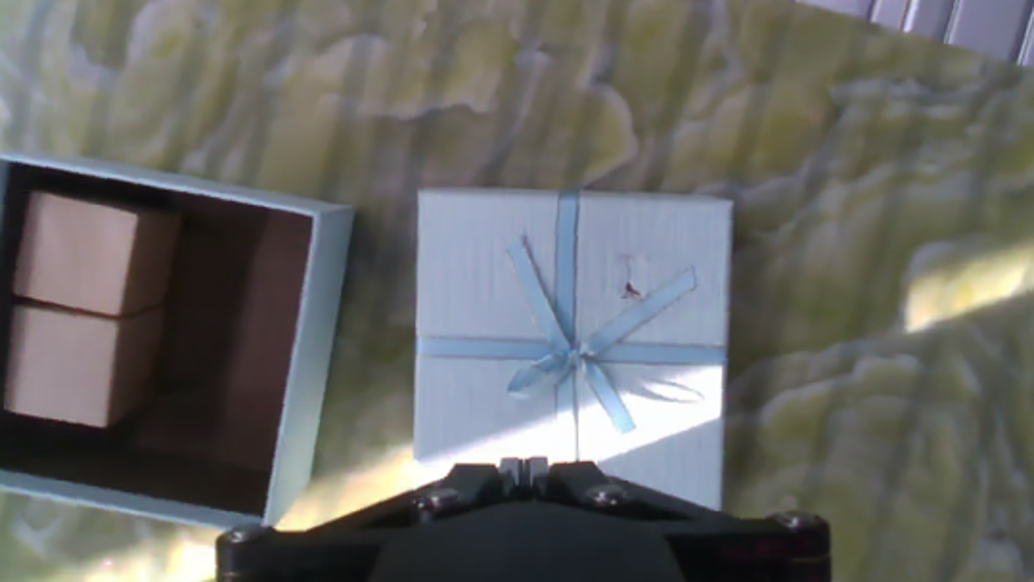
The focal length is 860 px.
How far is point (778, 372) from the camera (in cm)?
42.9
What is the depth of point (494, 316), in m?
0.391
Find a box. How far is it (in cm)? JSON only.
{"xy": [253, 301], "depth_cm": 42.6}
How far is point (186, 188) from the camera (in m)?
0.356
